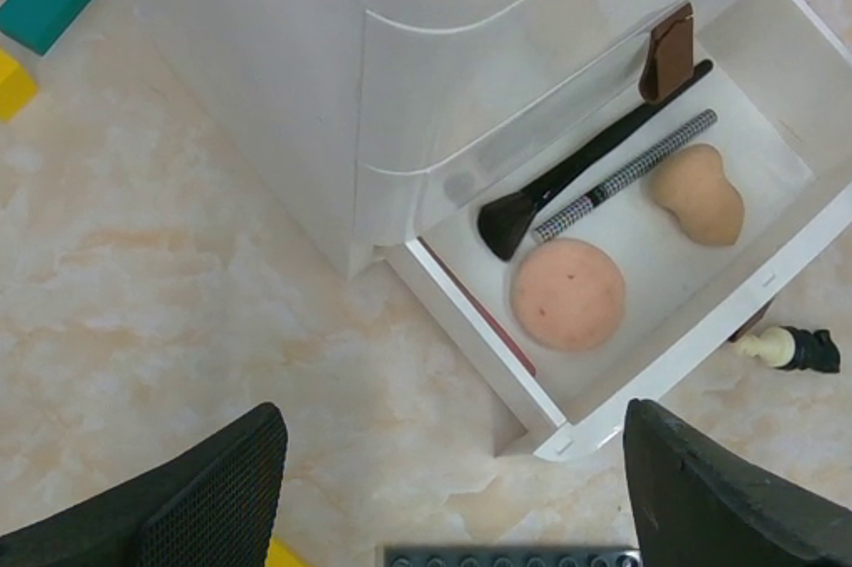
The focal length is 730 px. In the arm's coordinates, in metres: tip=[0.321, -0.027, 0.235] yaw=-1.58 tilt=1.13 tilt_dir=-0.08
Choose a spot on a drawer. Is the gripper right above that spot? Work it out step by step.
Drawer: at (814, 136)
Where the gripper would land: (389, 475)
Gap right in the image ≈ 0.230 m
Gap up in the image ≈ 0.186 m
Image right, in the arm's axes = (cos(yaw), sin(yaw)) = (cos(-1.58), sin(-1.58)) = (-0.009, -1.000)
Image up, in the arm's axes = (-sin(yaw), cos(yaw)) = (1.000, -0.009)
Move = gap right · image right + gap up · image up = 0.230 · (-0.009, -1.000) + 0.186 · (1.000, -0.009) = (0.184, -0.232) m
Goal = tip + move = (0.321, -0.027) + (0.184, -0.232) = (0.505, -0.259) m
Length of the move = √(0.184² + (-0.232)²) = 0.296 m
Lined up (within 0.02 m)? 0.296 ≥ 0.02, so no
